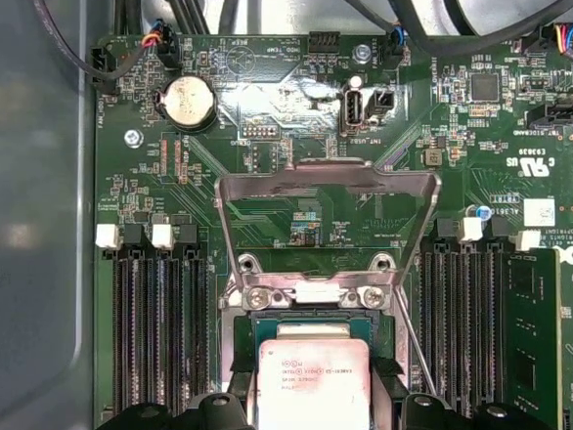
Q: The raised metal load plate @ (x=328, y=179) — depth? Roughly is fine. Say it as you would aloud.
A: one hundred sixty millimetres
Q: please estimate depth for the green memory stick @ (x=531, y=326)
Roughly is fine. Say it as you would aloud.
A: one hundred thirty-seven millimetres
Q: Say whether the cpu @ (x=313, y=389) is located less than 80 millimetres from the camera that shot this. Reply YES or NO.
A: NO
